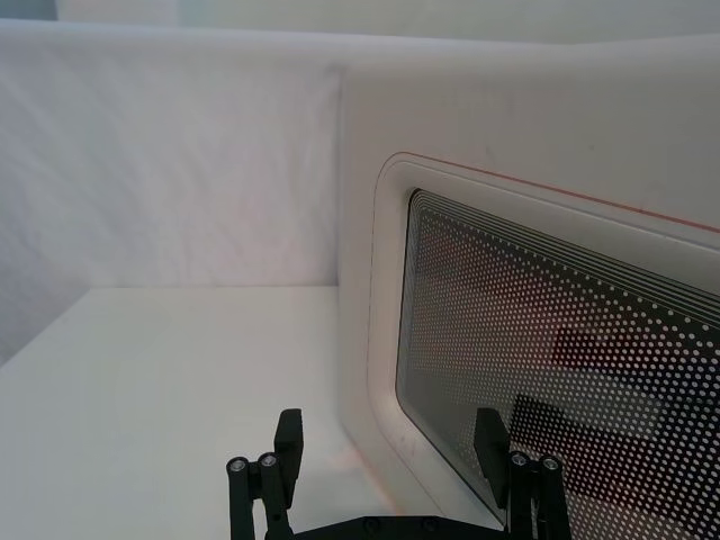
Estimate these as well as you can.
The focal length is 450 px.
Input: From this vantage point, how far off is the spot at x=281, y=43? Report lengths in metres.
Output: 0.465
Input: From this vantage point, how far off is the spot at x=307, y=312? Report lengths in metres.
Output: 0.511
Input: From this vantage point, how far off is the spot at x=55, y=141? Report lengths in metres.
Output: 0.470
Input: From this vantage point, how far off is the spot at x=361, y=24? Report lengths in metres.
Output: 0.568
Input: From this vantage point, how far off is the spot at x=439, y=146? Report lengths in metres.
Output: 0.186
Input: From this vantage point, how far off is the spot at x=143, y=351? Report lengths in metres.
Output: 0.421
